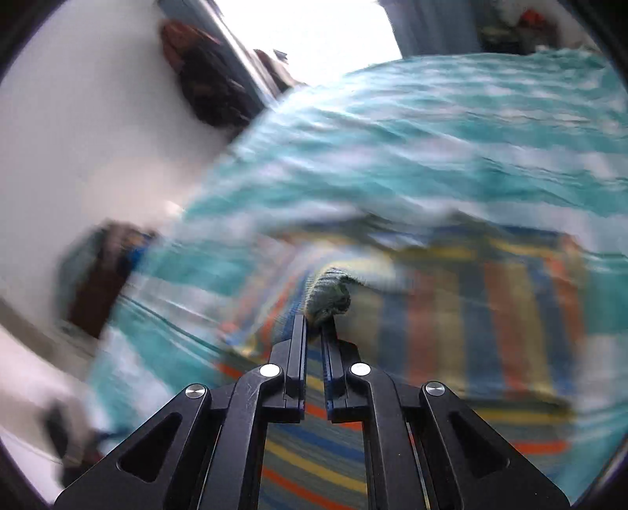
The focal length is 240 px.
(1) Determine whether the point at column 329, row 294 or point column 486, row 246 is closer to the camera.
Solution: point at column 329, row 294
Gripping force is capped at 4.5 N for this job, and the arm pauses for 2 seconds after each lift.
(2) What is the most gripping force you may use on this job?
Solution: I may use at most 4.5 N of gripping force.
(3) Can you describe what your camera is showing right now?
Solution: My black gripper is pinching up part of a multicoloured striped cloth that lies on a teal and white covering, with blurry dark items off to the left.
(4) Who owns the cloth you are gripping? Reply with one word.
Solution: Unknown
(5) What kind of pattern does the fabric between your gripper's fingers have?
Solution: Multicoloured stripes
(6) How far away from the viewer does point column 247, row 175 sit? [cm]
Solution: 56.0
